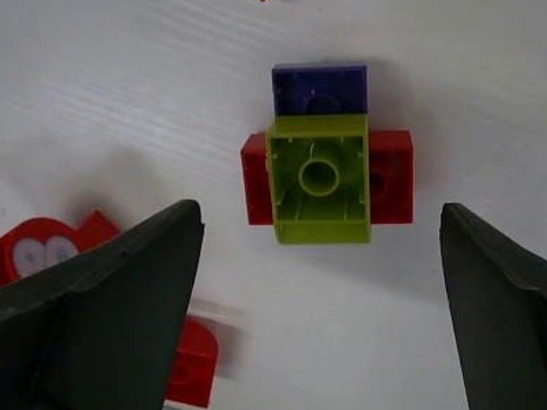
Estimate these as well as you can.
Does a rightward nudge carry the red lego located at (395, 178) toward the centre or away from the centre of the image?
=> away from the centre
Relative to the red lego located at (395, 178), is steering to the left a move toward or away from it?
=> away from
